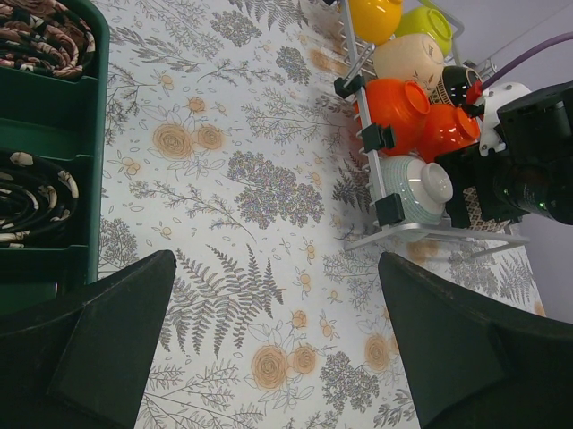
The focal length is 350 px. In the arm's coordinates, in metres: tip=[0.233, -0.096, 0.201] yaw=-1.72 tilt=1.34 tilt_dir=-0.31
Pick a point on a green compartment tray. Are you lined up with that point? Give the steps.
Green compartment tray: pixel (45, 125)
Going straight down, the gripper lands at: (153, 312)
Error right in the picture ≈ -0.110 m
Error up in the picture ≈ 0.137 m
Picture right, in the arm's axes = (cos(yaw), sin(yaw)) = (cos(-1.72), sin(-1.72)) = (-0.149, -0.989)
Picture up, in the arm's axes = (-sin(yaw), cos(yaw)) = (0.989, -0.149)
Move = error right × picture right + error up × picture up = -0.110 × (-0.149, -0.989) + 0.137 × (0.989, -0.149) = (0.152, 0.088) m
Target = tip + move = (0.233, -0.096) + (0.152, 0.088) = (0.385, -0.008) m
Length of the move = √(0.152² + 0.088²) = 0.176 m
Lined up (within 0.02 m)? 0.176 ≥ 0.02, so no
